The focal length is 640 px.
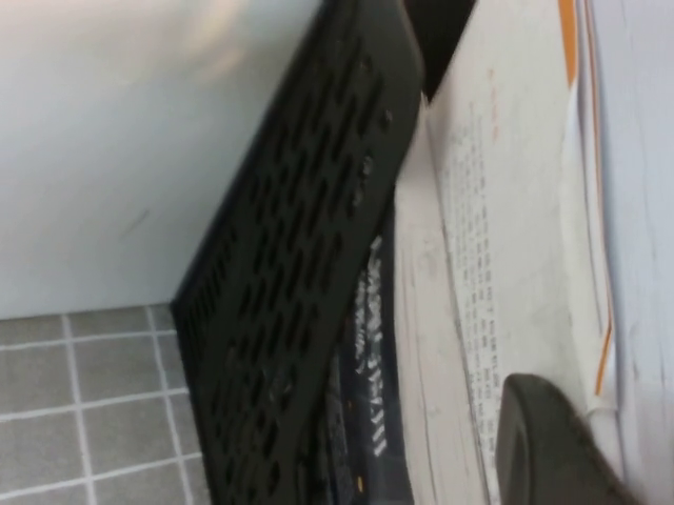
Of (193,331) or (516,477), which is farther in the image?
(193,331)

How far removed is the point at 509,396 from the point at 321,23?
0.233 m

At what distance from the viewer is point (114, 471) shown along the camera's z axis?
380mm

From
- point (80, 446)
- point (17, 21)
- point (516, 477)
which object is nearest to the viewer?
point (516, 477)

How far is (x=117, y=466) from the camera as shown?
0.382 metres

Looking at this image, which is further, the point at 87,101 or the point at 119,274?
the point at 119,274

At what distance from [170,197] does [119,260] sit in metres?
0.064

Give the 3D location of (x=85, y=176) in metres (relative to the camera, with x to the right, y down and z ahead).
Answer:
(-0.128, -0.047, 0.332)

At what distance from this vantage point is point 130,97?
0.298 metres

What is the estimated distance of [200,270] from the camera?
41.9 centimetres

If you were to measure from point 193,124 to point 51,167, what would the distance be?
73 mm

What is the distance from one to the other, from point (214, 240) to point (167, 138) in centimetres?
8.9

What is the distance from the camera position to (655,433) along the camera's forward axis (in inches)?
3.82

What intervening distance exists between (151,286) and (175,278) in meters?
0.017

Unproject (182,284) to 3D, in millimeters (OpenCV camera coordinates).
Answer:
(-106, 13, 449)

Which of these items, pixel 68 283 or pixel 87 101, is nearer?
pixel 87 101

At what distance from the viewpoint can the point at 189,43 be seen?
0.284 meters

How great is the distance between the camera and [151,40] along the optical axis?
0.905ft

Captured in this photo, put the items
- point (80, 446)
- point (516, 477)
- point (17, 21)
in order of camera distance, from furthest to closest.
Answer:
point (80, 446) > point (17, 21) > point (516, 477)

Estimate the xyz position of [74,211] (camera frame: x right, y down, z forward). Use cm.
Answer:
(-14.2, -3.0, 35.2)

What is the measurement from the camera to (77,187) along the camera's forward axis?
1.106 feet

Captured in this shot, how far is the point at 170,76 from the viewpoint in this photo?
11.66 inches

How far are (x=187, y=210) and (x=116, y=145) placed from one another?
74 millimetres
